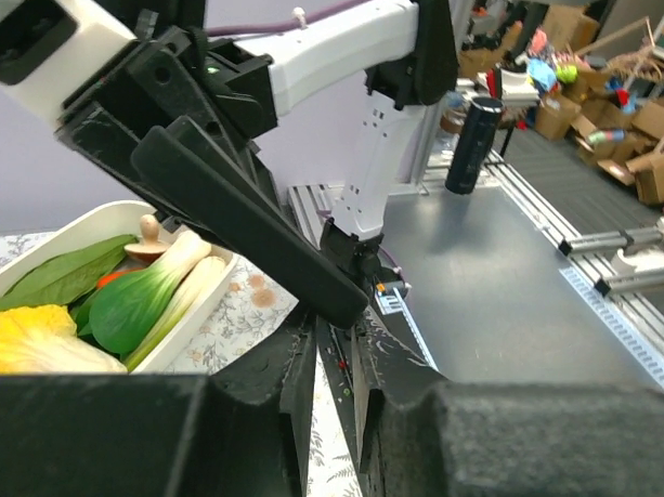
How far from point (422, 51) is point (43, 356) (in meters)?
0.538

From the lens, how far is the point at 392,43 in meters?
0.416

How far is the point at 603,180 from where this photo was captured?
9.060 feet

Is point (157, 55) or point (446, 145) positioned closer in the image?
point (157, 55)

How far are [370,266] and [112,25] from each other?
1.558ft

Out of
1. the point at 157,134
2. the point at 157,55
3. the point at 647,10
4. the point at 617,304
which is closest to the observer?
the point at 157,134

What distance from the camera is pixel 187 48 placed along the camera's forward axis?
0.217m

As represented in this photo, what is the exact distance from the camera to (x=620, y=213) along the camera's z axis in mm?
2475

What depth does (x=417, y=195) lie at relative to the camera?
956mm

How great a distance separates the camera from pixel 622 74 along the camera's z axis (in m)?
3.507

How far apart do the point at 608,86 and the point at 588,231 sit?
1728 millimetres

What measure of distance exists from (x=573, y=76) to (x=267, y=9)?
3.330 meters

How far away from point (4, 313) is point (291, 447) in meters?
0.592

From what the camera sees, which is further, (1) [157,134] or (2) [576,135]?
(2) [576,135]

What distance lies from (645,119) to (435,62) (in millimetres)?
3382

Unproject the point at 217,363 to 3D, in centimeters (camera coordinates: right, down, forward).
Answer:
(-16.3, 16.4, 60.1)

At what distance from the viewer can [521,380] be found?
0.618m

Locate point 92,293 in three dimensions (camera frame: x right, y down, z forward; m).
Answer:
(-0.328, 0.062, 0.578)

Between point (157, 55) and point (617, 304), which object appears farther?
point (617, 304)

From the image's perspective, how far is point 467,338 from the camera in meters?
0.669

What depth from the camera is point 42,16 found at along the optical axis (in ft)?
0.559

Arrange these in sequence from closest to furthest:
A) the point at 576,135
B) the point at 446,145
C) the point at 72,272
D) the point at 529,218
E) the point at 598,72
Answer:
1. the point at 72,272
2. the point at 529,218
3. the point at 446,145
4. the point at 576,135
5. the point at 598,72

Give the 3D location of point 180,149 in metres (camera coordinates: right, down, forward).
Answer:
(-0.039, -0.026, 0.110)
